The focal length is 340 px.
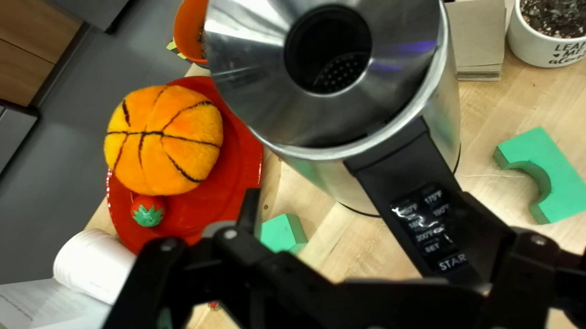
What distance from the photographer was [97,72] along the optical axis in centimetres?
210.6

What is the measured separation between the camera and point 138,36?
2.03m

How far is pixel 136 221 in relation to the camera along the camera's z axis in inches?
18.48

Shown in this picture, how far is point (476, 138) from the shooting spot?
13.29 inches

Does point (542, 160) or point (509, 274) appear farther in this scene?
point (542, 160)

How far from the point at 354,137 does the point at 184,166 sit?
0.891ft

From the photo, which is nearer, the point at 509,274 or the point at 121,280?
the point at 509,274

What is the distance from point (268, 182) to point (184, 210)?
0.13 m

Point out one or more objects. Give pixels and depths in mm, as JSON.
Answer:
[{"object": "buttons", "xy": [424, 225], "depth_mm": 155}, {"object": "red plate", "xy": [236, 166], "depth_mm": 427}, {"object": "orange bowl", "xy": [187, 27], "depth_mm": 450}, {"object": "round orange toy", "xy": [163, 140], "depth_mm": 372}]

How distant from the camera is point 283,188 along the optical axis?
0.41m

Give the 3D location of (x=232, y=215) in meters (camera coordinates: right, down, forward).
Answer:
(-0.073, 0.062, 0.405)

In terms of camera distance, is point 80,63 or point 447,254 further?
point 80,63

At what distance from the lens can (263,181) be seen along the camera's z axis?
1.379ft

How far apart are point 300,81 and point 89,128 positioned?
7.380 ft

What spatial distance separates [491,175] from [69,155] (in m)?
2.32

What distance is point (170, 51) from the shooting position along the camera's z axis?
1897mm

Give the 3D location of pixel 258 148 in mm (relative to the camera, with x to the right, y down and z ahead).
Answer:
(-42, -19, 410)

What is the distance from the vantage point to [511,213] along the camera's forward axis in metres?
0.31
